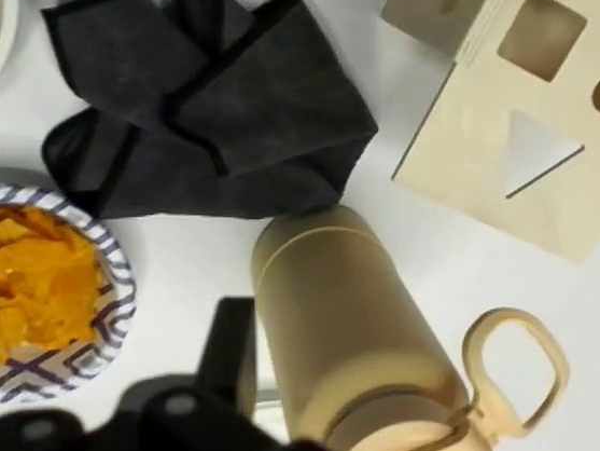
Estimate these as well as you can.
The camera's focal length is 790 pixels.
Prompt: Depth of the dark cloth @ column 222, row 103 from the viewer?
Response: Approximately 18.4 in

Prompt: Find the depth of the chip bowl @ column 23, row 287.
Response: Approximately 20.2 in

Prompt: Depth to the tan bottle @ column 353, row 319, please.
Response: Approximately 15.7 in

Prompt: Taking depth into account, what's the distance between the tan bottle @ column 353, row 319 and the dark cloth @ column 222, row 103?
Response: Approximately 6.1 in

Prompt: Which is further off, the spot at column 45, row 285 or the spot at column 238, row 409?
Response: The spot at column 45, row 285

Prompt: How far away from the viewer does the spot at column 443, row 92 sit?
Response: Approximately 15.2 in

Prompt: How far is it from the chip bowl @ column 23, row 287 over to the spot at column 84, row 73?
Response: Approximately 5.8 in

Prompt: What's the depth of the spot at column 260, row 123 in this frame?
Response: Approximately 18.5 in

